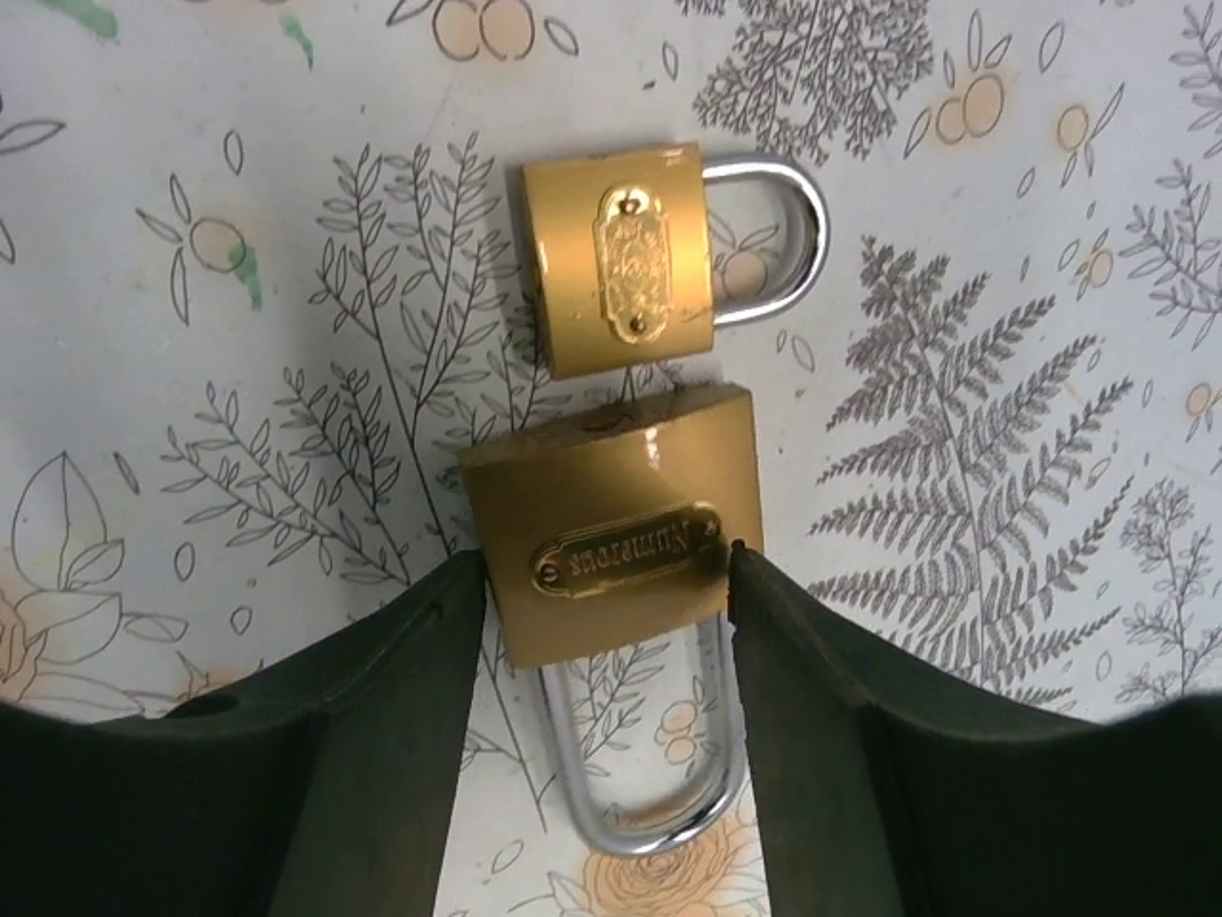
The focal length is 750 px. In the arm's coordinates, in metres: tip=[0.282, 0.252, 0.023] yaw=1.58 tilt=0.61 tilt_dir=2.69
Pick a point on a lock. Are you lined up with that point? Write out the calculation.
Lock: at (617, 220)
Spot straight below the gripper: (604, 563)
Gap right in the picture ≈ 0.002 m
Gap up in the picture ≈ 0.065 m
Picture right, in the arm's axes = (cos(yaw), sin(yaw)) = (cos(1.58), sin(1.58)) = (-0.009, 1.000)
Picture up, in the arm's axes = (-sin(yaw), cos(yaw)) = (-1.000, -0.009)
Move = gap right · picture right + gap up · picture up = 0.002 · (-0.009, 1.000) + 0.065 · (-1.000, -0.009) = (-0.065, 0.001) m
Goal = tip + move = (0.282, 0.252) + (-0.065, 0.001) = (0.217, 0.253) m
Length of the move = √((-0.065)² + 0.001²) = 0.065 m
Lined up (within 0.02 m)? 0.065 ≥ 0.02, so no
